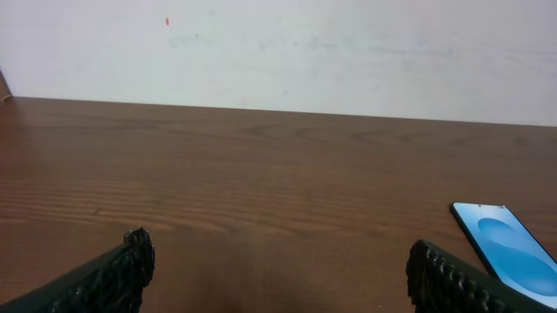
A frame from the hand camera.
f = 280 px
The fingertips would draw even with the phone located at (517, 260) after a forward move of 15.0 cm.
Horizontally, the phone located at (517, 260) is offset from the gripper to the right.
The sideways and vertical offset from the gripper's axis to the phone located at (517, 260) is 25.4 cm to the right and 15.9 cm down.
